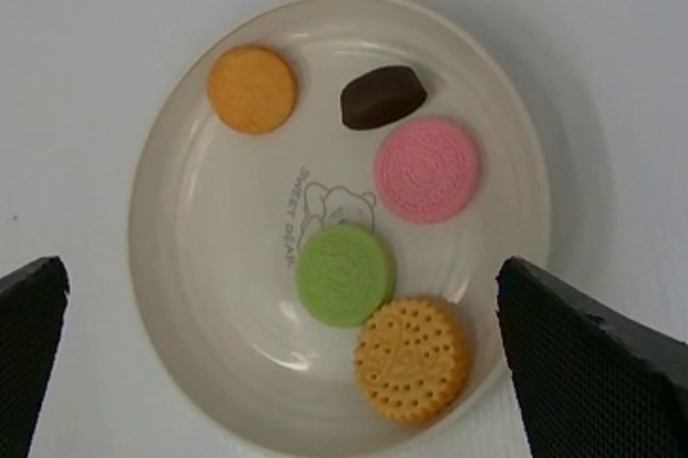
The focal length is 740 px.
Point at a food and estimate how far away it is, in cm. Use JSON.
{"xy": [411, 356], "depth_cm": 28.7}
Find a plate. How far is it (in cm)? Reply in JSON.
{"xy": [225, 201], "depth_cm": 35.9}
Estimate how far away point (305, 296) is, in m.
0.32
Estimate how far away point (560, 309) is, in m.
0.12
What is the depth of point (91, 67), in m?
0.42
